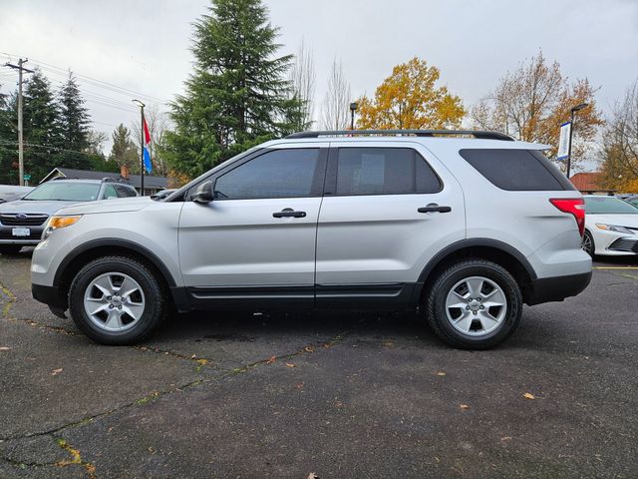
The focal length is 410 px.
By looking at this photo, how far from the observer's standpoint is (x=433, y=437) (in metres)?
2.35

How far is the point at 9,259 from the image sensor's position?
28.0 feet

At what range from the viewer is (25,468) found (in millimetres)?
2057

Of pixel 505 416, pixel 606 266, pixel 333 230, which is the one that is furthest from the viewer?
pixel 606 266

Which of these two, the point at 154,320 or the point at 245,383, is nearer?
the point at 245,383

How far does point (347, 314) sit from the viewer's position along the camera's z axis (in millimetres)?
4805

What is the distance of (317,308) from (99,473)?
2108 mm

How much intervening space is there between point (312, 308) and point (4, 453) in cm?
232

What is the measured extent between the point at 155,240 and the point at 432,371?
2578 millimetres

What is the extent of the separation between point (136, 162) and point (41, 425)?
73.2 metres

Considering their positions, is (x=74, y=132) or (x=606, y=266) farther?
(x=74, y=132)

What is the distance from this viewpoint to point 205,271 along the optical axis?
3.67 meters

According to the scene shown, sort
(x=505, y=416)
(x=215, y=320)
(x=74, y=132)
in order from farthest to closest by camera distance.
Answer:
(x=74, y=132) > (x=215, y=320) > (x=505, y=416)

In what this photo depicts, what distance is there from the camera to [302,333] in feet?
13.5

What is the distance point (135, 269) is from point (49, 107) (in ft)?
185

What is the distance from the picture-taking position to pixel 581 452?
7.28ft

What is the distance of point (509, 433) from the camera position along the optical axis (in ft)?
7.87

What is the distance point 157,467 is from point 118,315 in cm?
199

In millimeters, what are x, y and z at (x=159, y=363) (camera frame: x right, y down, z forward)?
(-1290, 1007, 3361)

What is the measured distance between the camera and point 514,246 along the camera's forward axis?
142 inches

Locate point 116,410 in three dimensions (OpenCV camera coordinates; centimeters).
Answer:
(-128, 108, 262)

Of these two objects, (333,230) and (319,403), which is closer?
(319,403)

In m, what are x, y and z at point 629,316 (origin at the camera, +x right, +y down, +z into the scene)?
(3.62, 0.90, 4.82)
